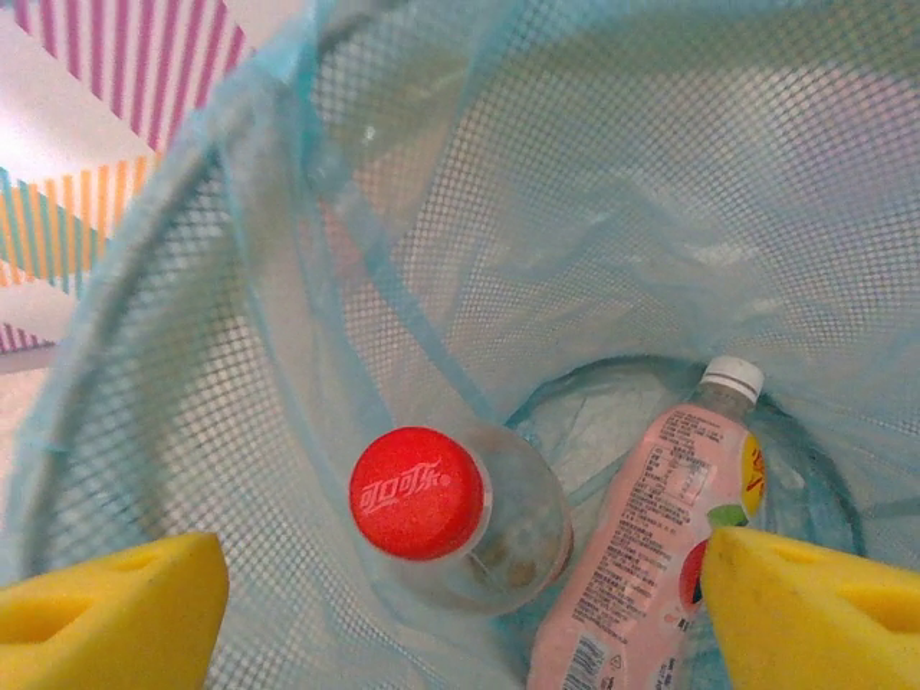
The TCP must translate sideways to align with the pink-label bottle located at (647, 539), by 3.7 inches right.
The forward offset of the pink-label bottle located at (647, 539) from the gripper's fingertips along the approach axis is 5.5 inches.
